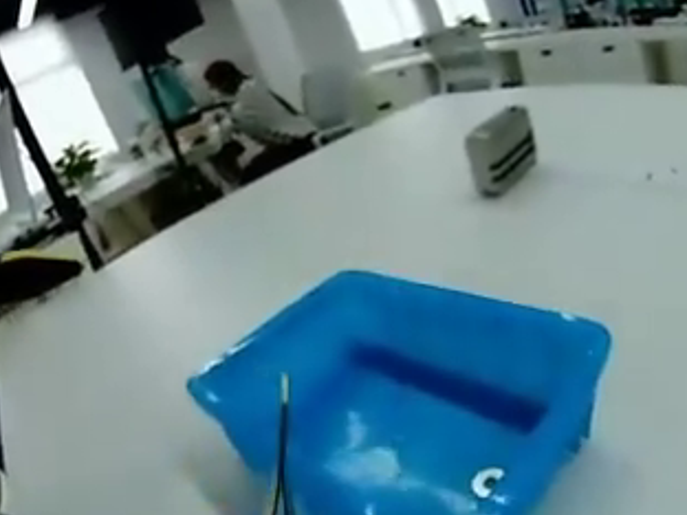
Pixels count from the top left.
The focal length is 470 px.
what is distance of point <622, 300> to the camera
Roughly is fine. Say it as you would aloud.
two hundred fifty-eight millimetres

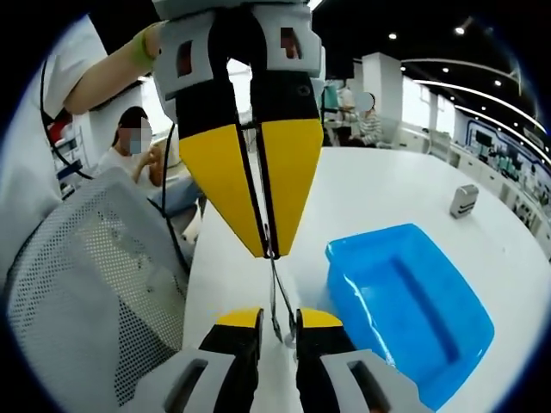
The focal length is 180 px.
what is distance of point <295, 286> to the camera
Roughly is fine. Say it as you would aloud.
one hundred eighty millimetres

